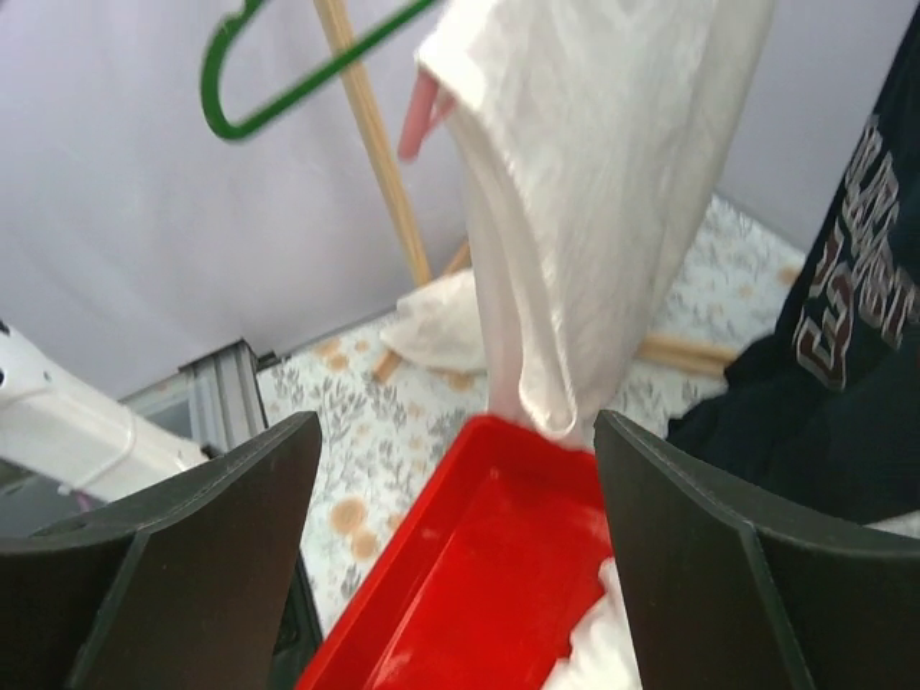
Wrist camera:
Input: Looking at a transparency of this image from the side where it reads correctly, is the navy cloth near (815, 417) to the left or right?
Output: right
Input: Which way should the camera pan to bring the navy cloth near (815, 417) to the middle of the frame: left or right?
Output: right
